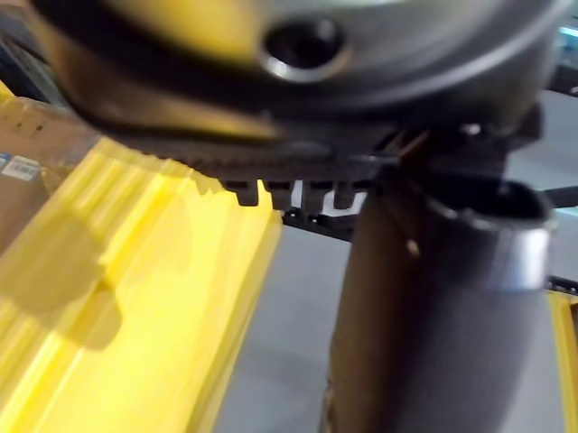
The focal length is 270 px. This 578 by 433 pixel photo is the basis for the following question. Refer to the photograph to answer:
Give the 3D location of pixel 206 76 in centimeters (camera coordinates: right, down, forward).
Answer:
(-1.6, -2.6, 4.6)

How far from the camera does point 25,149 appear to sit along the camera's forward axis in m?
0.372

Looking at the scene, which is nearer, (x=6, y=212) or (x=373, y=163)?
(x=373, y=163)

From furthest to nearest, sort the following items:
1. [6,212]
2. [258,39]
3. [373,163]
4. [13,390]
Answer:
[6,212]
[13,390]
[373,163]
[258,39]

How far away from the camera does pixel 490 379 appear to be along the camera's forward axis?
48 millimetres

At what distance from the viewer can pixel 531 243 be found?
0.042 meters

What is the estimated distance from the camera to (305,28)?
1.65 inches

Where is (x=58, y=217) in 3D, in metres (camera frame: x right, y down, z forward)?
(-0.120, -0.007, 0.132)

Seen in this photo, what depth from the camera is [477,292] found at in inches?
1.76

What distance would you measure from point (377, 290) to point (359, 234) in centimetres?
1.4

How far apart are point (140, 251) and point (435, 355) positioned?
15.2cm

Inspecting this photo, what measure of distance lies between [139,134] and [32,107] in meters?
0.534

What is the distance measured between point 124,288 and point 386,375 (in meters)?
0.146

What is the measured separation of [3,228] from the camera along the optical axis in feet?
1.091

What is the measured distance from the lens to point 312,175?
0.081m

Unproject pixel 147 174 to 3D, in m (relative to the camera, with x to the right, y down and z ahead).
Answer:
(-0.082, -0.030, 0.144)

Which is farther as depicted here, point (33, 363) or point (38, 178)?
point (38, 178)

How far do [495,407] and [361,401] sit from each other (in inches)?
1.02

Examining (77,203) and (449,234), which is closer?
(449,234)

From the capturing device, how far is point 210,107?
0.160ft

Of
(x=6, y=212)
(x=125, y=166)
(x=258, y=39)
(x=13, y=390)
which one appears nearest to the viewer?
(x=258, y=39)

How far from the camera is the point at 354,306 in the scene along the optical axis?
0.065m

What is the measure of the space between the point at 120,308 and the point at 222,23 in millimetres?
156
